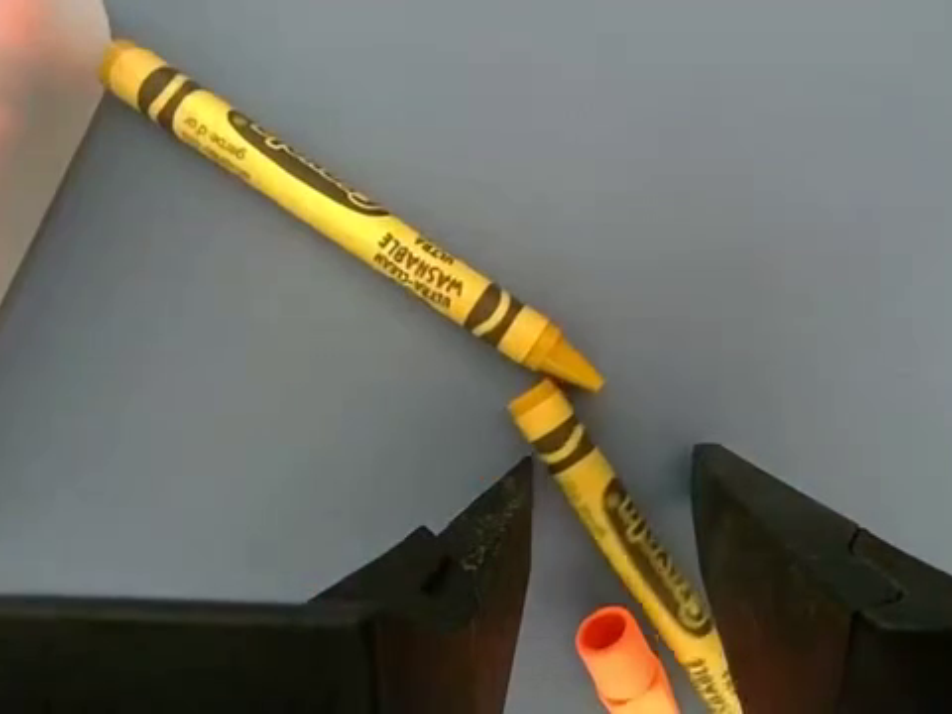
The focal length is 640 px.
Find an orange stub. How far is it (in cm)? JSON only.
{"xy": [621, 663], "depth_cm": 9.8}
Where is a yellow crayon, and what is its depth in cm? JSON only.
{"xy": [155, 88], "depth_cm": 9.7}
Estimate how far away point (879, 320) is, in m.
0.109
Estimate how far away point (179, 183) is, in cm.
10.2
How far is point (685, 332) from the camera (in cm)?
10.7
